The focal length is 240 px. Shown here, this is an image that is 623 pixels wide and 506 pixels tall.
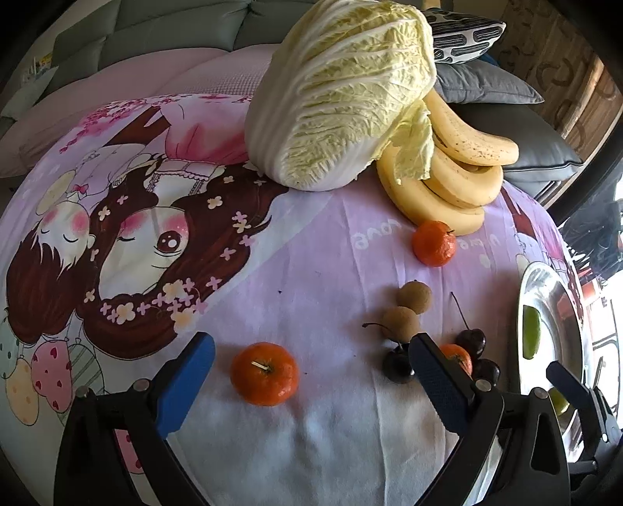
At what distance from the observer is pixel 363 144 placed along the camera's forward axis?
0.457 feet

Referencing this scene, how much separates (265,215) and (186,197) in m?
0.071

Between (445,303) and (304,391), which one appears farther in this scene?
(445,303)

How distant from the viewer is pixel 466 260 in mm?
207

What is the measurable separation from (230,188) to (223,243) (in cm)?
5.7

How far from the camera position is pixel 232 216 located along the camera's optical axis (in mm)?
178

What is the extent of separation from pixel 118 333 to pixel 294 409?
0.420 ft

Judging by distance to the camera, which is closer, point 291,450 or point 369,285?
point 291,450

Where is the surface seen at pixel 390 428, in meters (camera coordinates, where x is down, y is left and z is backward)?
(0.106, -0.053, -0.126)

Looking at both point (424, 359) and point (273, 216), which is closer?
point (424, 359)

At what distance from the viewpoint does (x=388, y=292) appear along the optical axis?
0.562 ft

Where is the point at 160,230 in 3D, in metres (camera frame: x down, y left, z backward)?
(-0.030, 0.118, -0.160)

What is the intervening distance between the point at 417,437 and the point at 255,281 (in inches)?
6.32

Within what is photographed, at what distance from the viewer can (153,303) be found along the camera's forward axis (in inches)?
5.38

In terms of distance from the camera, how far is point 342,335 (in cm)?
15.2

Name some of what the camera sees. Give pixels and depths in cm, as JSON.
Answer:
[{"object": "counter", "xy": [319, 249], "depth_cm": 17.7}, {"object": "lone orange", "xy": [264, 373], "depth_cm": 11.1}]

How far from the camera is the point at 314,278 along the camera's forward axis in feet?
0.545

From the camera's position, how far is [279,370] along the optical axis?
0.376 ft
